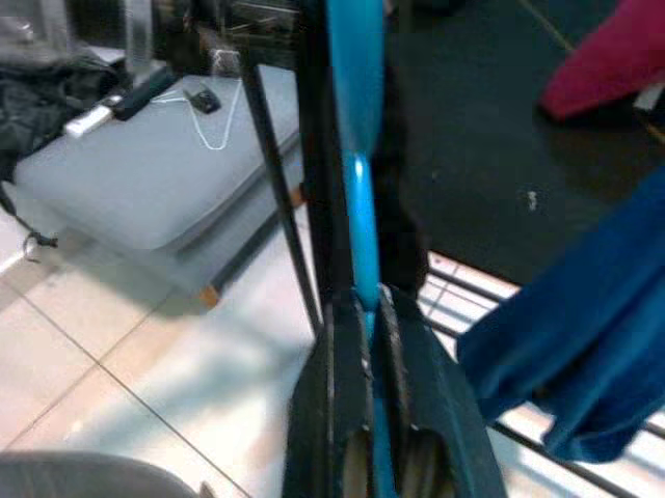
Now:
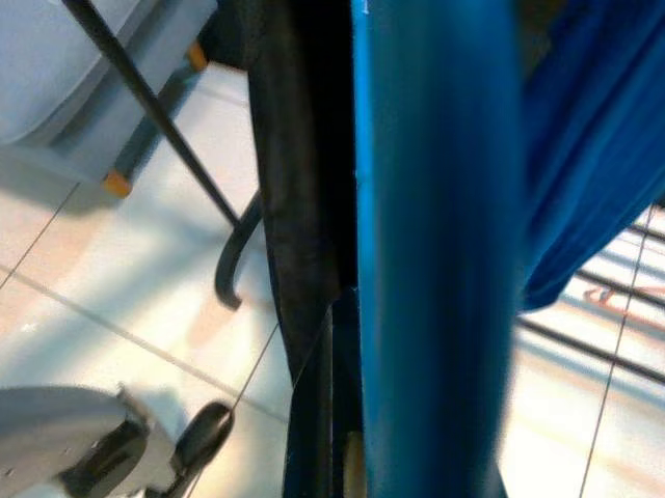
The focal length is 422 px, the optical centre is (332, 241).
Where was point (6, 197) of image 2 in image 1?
[110, 294]
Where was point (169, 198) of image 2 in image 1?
[252, 314]
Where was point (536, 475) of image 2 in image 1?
out of view
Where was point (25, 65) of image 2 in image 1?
[181, 191]
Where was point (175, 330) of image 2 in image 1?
[235, 447]
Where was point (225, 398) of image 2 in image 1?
out of view
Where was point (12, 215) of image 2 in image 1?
[111, 310]
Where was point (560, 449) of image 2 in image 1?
out of view
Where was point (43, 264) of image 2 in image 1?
[125, 359]
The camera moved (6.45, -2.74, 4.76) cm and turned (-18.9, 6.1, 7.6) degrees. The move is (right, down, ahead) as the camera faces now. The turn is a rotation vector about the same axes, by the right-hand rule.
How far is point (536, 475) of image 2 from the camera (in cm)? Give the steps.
In image 1: out of view, so can't triangulate
Depth ≈ 62.4 cm
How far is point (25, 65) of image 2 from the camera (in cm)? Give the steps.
In image 1: (181, 191)
Lens distortion: small
With the camera's turn undone = (181, 191) rotated by (18.9, -6.1, -7.6) degrees = (94, 60)
Parallax in x = 94 - 25 = 69 px
Pixels from centre = 94 - 332 = -238 px
Depth = (focal length · move right - pixels from centre · move ahead) / parallax = (422 · 6.45 - (-238) · 4.76) / 69 = (2721.9 - (-1132.88)) / 69 = 3854.78 / 69 = 55.9 cm
